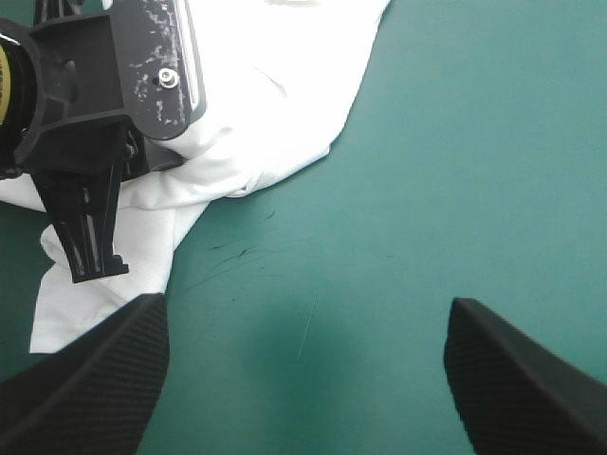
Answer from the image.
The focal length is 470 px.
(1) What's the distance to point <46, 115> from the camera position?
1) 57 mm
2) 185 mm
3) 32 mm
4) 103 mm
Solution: 2
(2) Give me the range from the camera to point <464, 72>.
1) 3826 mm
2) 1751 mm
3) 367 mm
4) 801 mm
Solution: 3
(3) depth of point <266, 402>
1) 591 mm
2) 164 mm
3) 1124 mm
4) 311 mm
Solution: 4
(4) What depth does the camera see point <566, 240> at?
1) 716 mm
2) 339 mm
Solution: 2
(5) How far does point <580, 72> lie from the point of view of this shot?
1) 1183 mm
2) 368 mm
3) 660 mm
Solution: 2
